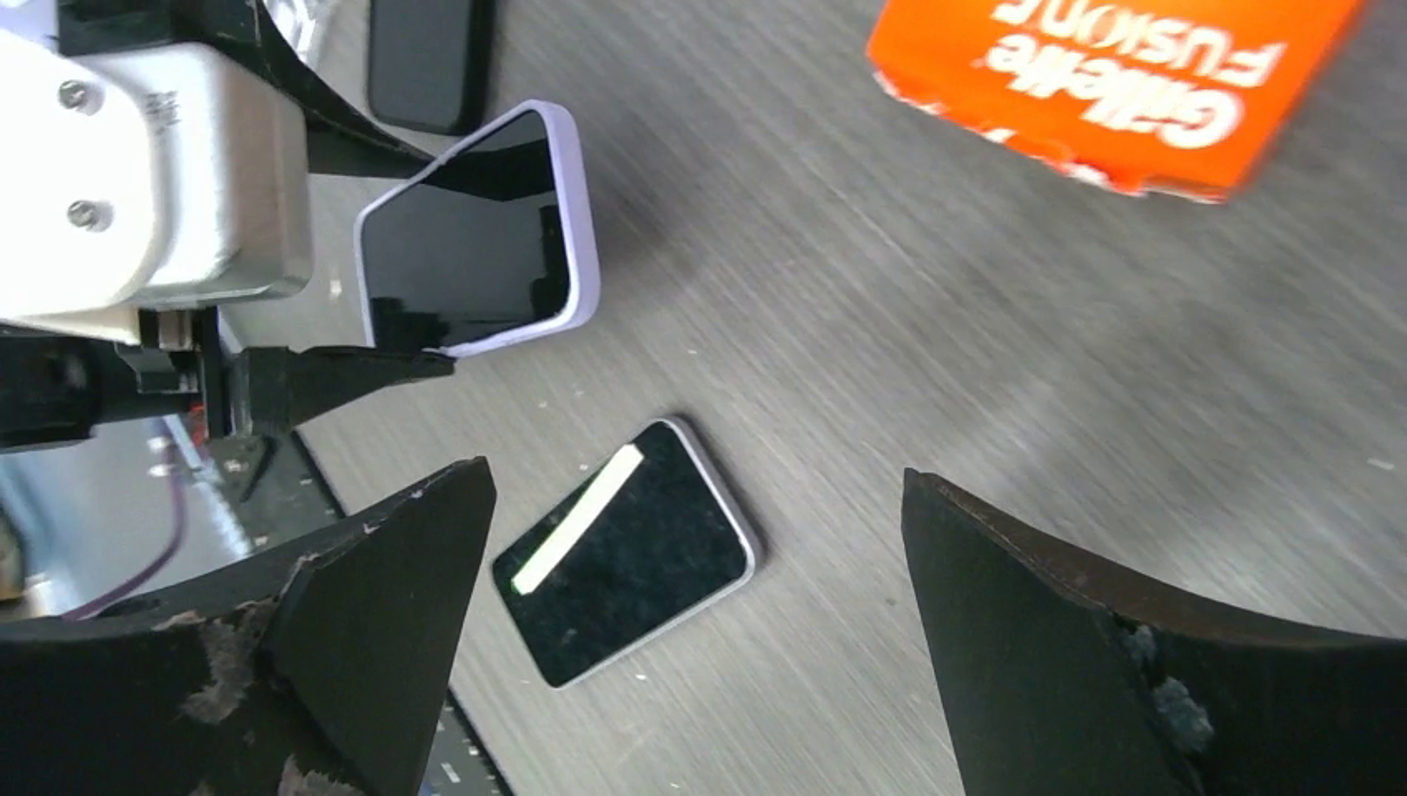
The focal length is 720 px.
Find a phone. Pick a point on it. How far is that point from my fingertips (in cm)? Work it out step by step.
Where the fingertips would meet: at (692, 481), depth ≈ 14.9 cm
Phone: at (632, 556), depth ≈ 29.5 cm
Ahead = object depth - fingertip depth = 29.5 - 14.9 = 14.6 cm
Right of the fingertips ≈ -2.8 cm
Down from the fingertips ≈ 4.7 cm
Total distance = √(ahead² + right² + down²) = √(14.6² + (-2.8)² + 4.7²) = 15.6 cm
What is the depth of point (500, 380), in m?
0.336
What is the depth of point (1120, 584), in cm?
8.6
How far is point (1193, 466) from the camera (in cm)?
19.2
